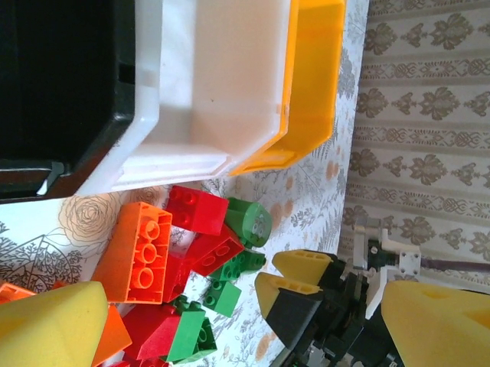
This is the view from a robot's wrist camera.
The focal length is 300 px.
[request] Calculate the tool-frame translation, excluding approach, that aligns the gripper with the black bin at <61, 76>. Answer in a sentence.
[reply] Move the gripper 8.3 centimeters left and 5.8 centimeters up.
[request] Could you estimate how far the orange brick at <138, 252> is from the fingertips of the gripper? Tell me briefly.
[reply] Around 12.5 centimeters to the orange brick at <138, 252>.
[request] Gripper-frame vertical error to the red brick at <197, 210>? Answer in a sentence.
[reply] The up/down move of the end effector in its own frame that lines it up with the red brick at <197, 210> is 4.6 centimeters down.
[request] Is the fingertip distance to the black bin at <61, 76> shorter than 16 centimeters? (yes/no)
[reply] Yes.
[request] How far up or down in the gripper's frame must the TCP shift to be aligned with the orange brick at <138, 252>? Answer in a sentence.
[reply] The gripper should go 5.3 centimeters down.
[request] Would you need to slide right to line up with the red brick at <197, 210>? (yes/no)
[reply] No.
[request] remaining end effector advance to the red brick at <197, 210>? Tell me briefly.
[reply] Looks like 12.6 centimeters.
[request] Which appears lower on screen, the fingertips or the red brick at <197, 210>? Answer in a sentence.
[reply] In the photo, the fingertips appear lower than the red brick at <197, 210>.
